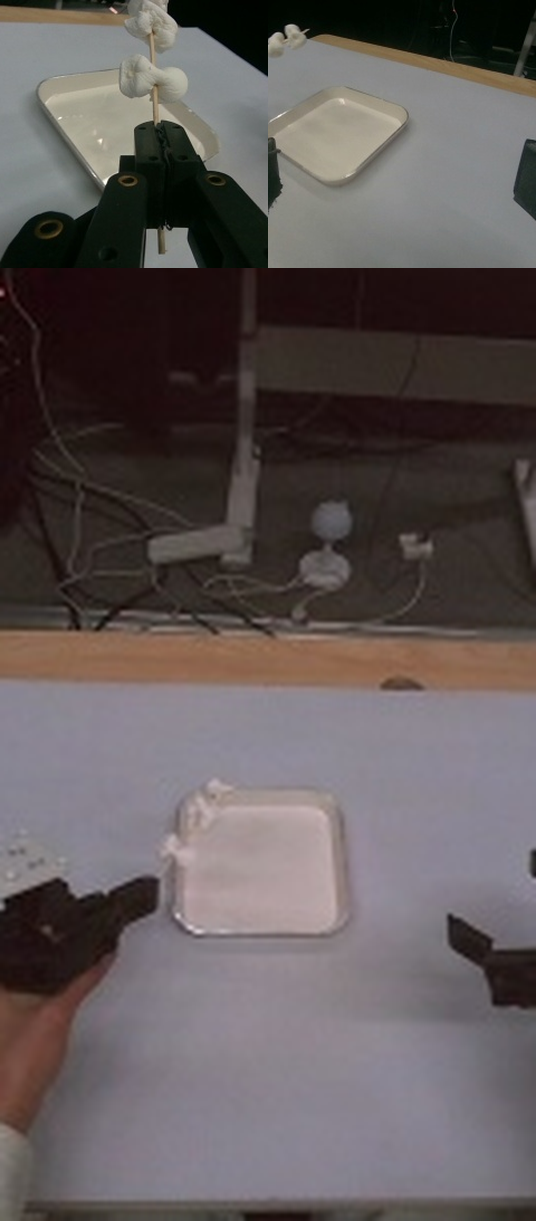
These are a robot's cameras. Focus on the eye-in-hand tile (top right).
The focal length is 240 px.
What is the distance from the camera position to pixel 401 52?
1.865ft

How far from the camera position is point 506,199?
24.1 cm

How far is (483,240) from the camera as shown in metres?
0.209

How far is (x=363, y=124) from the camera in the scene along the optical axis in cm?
32.2

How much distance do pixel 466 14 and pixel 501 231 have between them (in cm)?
177.5

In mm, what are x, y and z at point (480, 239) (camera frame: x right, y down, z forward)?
(64, 87, 210)

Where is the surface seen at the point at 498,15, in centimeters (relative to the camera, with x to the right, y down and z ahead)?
(59.4, -74.1, 158.8)

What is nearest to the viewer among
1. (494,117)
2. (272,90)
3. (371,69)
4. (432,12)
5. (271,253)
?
(271,253)

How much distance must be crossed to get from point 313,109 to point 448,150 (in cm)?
20.0

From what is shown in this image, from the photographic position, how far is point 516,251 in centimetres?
20.3

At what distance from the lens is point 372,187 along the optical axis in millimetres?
247

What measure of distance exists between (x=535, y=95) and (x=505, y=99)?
0.071m

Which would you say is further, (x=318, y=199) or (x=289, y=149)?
(x=289, y=149)

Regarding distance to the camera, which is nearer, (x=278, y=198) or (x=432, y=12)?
(x=278, y=198)

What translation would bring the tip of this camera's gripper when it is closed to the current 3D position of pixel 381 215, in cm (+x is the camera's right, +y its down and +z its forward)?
(-1.4, 6.8, 11.1)

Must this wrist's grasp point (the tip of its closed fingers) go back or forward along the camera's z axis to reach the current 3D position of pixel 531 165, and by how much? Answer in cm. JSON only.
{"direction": "back", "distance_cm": 2.5}

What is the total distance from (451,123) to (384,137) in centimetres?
9.3

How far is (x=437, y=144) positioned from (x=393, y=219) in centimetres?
11.2

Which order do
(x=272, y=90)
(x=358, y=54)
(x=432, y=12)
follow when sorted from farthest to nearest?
1. (x=432, y=12)
2. (x=358, y=54)
3. (x=272, y=90)

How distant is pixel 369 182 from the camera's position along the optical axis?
0.251 m

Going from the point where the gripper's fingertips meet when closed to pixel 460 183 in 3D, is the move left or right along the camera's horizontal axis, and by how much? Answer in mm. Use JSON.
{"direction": "right", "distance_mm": 64}

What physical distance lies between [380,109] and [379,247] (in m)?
0.192

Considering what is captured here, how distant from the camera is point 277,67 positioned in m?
0.467

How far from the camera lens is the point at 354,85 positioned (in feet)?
1.338

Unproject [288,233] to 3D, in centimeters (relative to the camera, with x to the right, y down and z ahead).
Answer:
(-10.0, 8.9, 20.4)

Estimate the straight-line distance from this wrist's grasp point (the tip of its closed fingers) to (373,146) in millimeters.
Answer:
178

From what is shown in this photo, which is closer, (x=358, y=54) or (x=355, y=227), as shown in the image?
(x=355, y=227)
